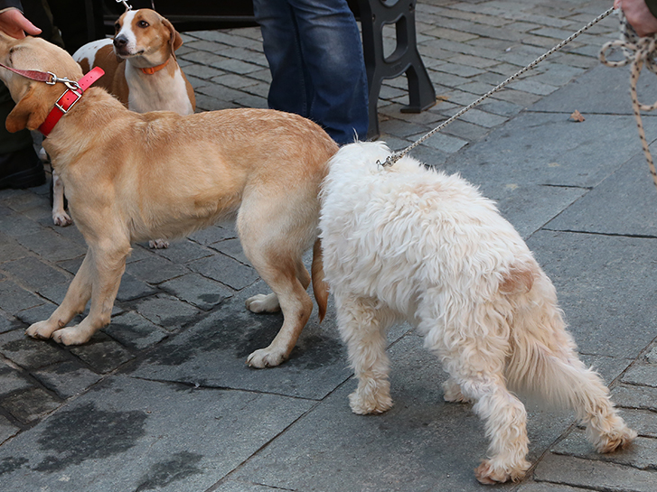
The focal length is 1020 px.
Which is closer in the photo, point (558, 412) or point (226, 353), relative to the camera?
point (558, 412)

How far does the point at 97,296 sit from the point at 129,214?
349mm

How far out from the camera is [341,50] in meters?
5.15

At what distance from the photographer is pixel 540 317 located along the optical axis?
9.28 ft

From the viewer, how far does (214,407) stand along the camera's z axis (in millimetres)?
3394

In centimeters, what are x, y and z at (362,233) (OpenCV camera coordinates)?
(10, -4, 297)

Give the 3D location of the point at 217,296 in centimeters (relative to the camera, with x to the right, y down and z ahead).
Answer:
(-47, 22, 432)

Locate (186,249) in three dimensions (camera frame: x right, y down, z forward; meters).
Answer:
(-0.68, 0.02, 4.81)

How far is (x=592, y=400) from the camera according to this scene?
2807mm

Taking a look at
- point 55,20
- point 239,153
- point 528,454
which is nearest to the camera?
point 528,454

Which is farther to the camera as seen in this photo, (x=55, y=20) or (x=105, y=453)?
(x=55, y=20)

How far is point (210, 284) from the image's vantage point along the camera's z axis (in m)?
4.42

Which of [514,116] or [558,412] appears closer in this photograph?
[558,412]

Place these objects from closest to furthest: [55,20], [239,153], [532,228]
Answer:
1. [239,153]
2. [532,228]
3. [55,20]

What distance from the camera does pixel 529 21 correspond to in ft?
26.3

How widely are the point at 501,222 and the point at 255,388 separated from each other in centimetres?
113

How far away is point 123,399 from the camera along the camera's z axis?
350 centimetres

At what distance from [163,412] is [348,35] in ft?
8.21

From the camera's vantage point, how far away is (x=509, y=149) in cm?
561

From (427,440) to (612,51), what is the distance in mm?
5001

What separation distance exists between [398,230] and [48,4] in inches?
148

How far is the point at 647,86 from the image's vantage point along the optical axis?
6.39 m

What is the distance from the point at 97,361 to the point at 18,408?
411mm
